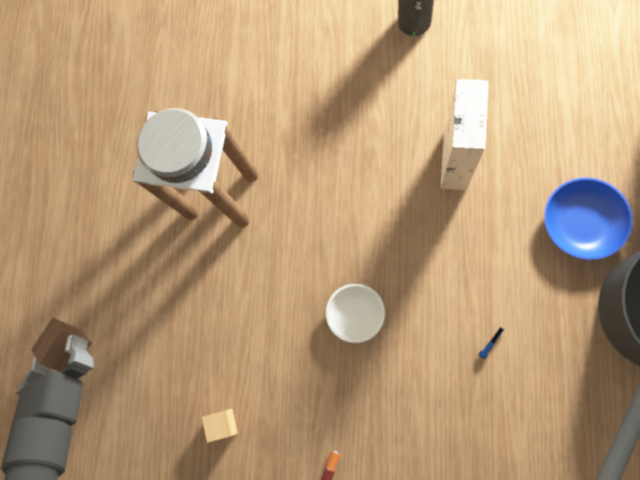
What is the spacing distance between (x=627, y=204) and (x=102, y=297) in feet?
2.520

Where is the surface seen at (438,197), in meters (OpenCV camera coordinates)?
(0.174, -0.062, 0.876)

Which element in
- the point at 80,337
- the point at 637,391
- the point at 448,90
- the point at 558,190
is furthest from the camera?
the point at 448,90

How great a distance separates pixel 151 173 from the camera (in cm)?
72.9

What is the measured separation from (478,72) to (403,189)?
21.6cm

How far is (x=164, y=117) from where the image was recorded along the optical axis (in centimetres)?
70.4

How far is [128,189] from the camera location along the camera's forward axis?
93.5 centimetres

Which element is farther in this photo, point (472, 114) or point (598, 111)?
point (598, 111)

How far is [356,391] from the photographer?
2.735 feet

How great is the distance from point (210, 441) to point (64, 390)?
0.665 ft

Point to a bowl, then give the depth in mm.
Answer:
(355, 313), 852 mm

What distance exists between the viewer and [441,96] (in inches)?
35.72

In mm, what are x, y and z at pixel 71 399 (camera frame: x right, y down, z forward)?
(-305, 196, 733)

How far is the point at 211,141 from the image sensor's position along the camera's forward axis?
0.719m

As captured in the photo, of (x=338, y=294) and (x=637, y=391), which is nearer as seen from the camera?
(x=637, y=391)

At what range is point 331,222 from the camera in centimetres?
88.7

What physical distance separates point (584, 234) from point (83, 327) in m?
0.743

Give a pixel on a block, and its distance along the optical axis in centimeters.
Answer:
(56, 344), 77.2 centimeters

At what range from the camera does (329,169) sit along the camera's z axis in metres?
0.904
